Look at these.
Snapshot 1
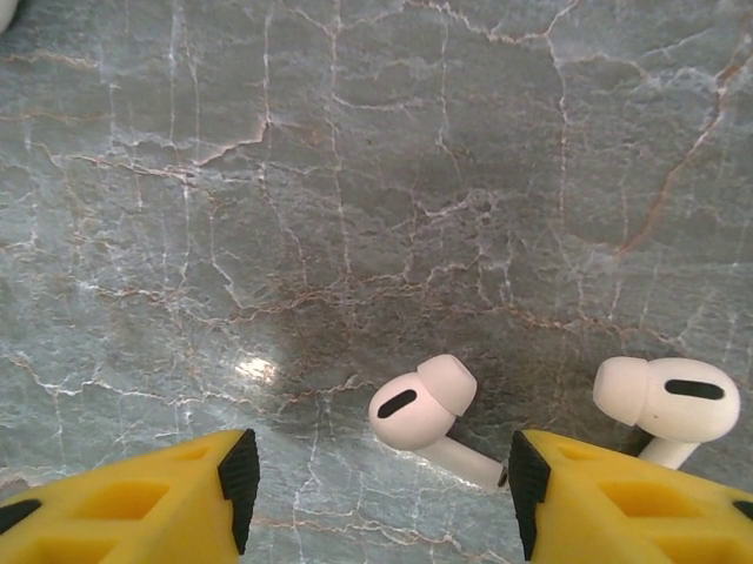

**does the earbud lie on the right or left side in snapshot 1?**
right

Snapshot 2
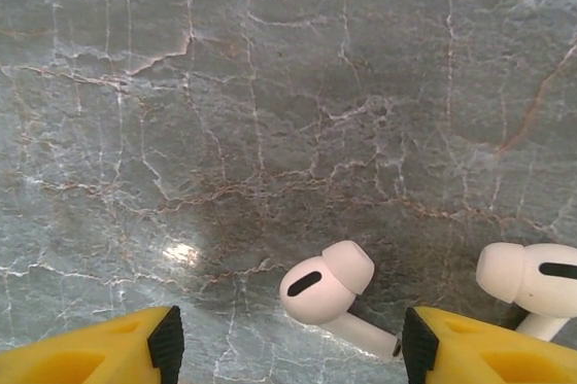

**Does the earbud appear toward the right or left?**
right

